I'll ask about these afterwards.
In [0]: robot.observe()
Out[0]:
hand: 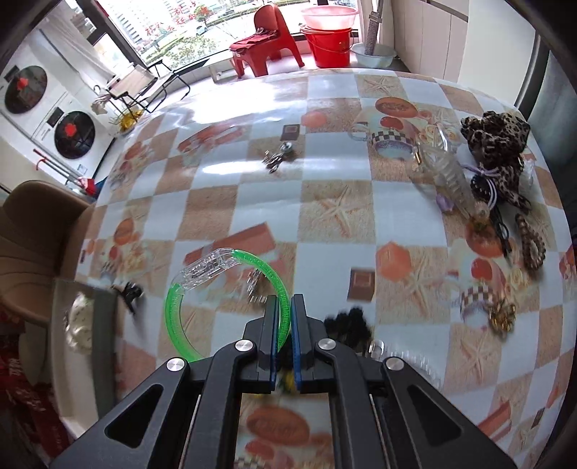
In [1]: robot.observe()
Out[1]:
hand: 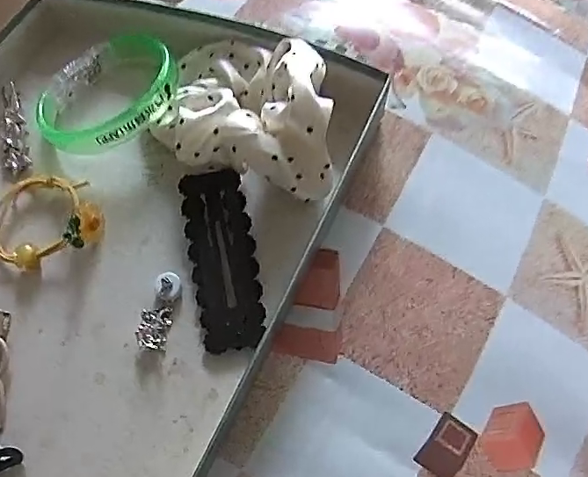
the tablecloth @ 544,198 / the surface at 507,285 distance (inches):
2.2
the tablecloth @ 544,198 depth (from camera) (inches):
10.3
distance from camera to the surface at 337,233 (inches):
9.9
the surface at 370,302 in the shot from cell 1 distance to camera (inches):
9.4
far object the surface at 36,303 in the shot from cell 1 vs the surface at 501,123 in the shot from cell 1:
surface at 501,123 in the shot from cell 1
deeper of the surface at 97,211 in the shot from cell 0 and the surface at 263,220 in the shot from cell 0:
surface at 97,211 in the shot from cell 0
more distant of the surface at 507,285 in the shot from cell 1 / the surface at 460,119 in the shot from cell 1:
surface at 460,119 in the shot from cell 1
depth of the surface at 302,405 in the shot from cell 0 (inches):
5.5
